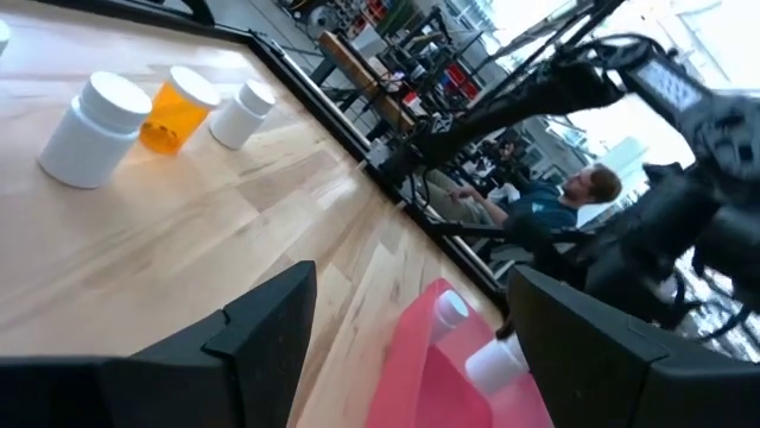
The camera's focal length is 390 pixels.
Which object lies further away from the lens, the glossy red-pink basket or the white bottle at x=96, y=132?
The glossy red-pink basket
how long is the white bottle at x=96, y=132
~78 millimeters
